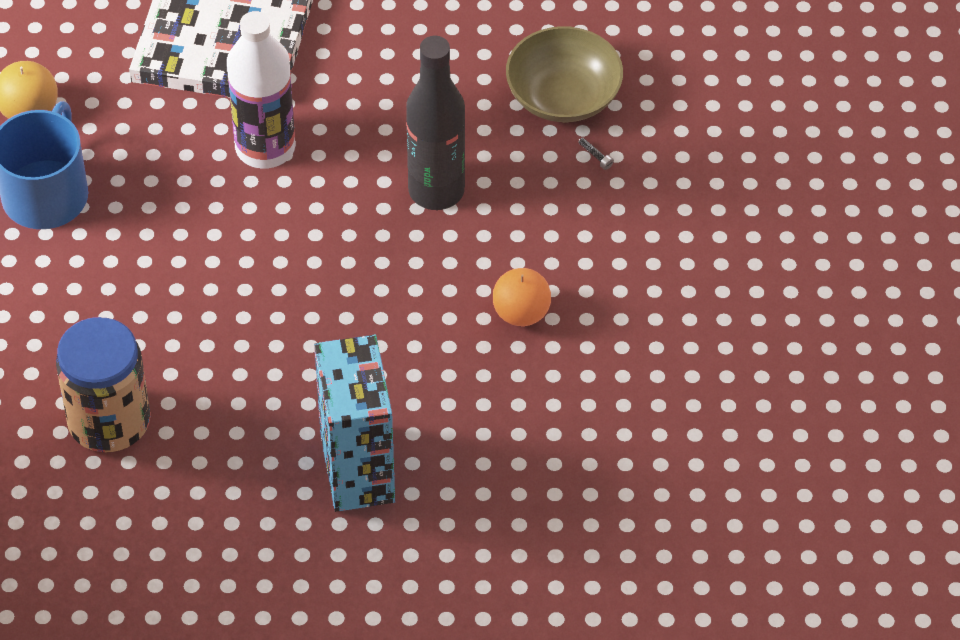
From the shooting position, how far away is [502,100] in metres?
3.358

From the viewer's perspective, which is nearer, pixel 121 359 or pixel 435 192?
pixel 121 359

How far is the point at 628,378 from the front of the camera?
3.150 metres

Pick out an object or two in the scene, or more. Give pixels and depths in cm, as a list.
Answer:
- mug (42,168): 329.6 cm
- bowl (564,73): 337.4 cm

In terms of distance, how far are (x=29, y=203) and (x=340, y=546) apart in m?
0.511

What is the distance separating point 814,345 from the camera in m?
3.174

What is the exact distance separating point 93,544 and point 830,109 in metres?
0.935

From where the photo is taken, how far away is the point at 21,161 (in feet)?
10.793

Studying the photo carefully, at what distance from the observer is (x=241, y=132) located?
10.712 ft

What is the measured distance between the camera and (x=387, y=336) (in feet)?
10.428

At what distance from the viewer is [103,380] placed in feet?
9.821

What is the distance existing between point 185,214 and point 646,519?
0.604 meters

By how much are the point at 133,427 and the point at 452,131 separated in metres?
0.446

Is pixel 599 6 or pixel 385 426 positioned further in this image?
pixel 599 6

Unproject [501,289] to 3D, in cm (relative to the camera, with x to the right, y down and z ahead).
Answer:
(2.2, -3.1, 315.5)

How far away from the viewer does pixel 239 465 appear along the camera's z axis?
3.088 m

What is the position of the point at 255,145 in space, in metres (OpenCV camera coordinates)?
(-0.237, -0.184, 3.271)

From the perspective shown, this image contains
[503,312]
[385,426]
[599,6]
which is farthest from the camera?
[599,6]
